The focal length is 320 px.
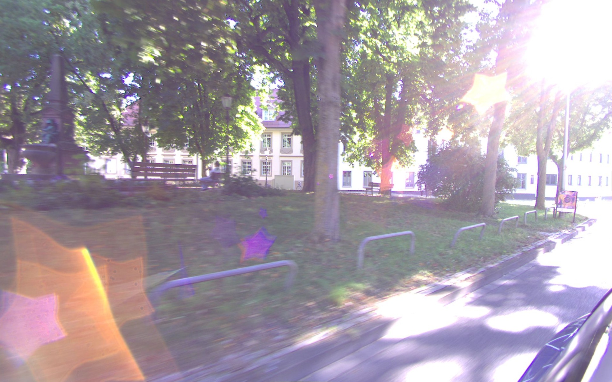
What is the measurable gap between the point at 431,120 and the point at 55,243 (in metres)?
25.2

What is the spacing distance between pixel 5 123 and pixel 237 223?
27.7 m

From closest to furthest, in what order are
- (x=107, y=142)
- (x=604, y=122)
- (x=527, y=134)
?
(x=107, y=142), (x=527, y=134), (x=604, y=122)

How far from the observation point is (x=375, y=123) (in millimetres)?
25140

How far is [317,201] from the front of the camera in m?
6.16

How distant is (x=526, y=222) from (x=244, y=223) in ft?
32.2

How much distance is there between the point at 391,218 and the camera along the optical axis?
30.5 feet

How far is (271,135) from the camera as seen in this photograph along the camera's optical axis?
39.8 metres

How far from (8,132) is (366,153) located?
27.6 metres

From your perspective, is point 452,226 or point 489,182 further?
point 489,182

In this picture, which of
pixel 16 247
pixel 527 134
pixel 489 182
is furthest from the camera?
pixel 527 134

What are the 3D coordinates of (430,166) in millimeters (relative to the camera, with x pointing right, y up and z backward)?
(5793, 920, -14292)

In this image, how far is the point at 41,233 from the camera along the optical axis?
177 inches

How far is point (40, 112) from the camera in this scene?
41.2 ft

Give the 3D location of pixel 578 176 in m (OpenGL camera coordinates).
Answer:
(31.97, 1.23, -36.64)

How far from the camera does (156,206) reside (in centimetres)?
657

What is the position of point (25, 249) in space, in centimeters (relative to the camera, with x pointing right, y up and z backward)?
(-350, -76, -400)

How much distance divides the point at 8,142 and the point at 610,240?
3590cm

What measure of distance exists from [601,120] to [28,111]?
4000cm

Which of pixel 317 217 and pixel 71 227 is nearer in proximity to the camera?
pixel 71 227

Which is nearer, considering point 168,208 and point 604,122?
point 168,208

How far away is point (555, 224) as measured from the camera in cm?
1094

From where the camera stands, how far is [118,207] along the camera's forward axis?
6314 millimetres
